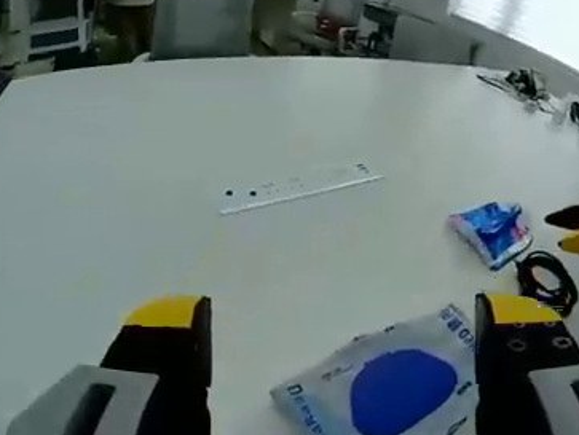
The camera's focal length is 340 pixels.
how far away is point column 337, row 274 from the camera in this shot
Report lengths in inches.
15

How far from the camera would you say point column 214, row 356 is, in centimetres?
29

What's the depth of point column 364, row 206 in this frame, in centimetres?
47

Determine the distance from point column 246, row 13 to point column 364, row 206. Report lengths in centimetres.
131

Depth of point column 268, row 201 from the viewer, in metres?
0.45

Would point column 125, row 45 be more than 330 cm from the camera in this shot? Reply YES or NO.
NO

